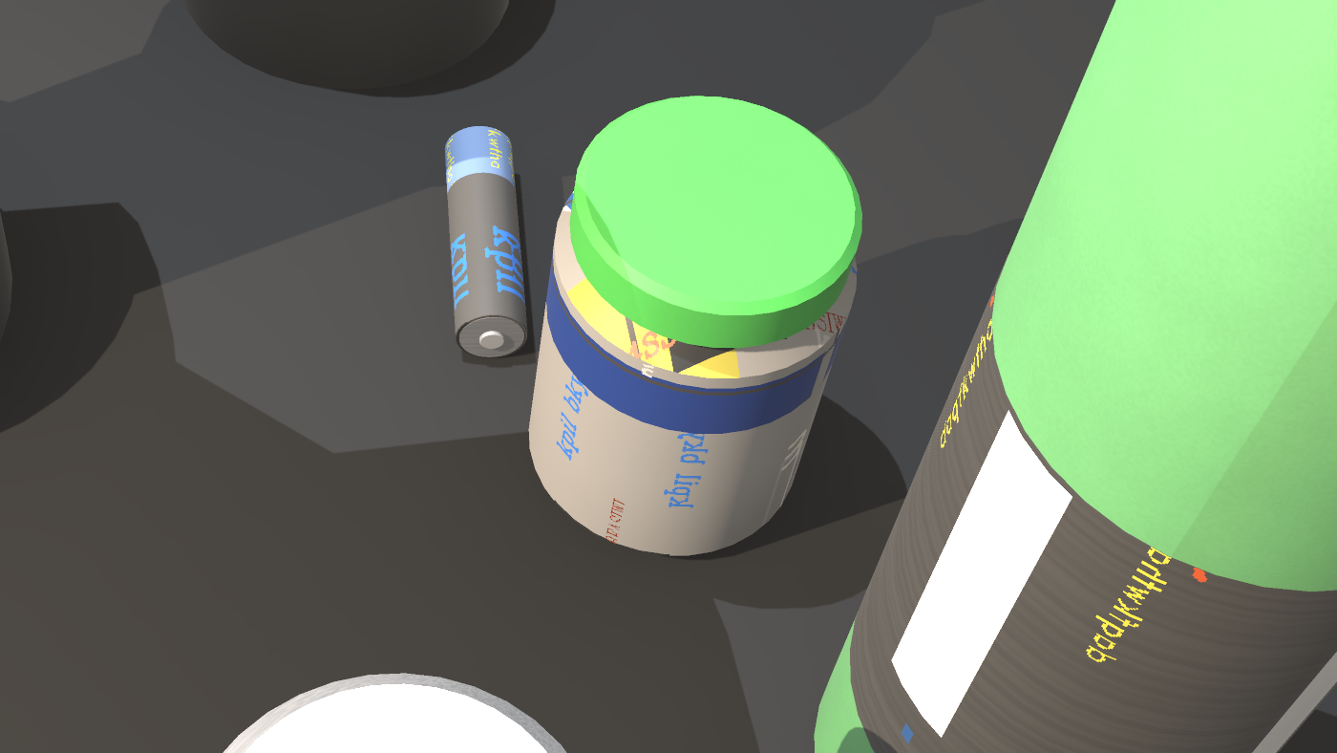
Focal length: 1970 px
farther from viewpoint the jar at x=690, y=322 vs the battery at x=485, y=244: the battery
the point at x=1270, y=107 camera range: 25.0 centimetres
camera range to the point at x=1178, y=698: 33.6 centimetres
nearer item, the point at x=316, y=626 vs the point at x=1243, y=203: the point at x=1243, y=203
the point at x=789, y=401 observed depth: 43.3 centimetres
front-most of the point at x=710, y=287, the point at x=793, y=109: the point at x=710, y=287
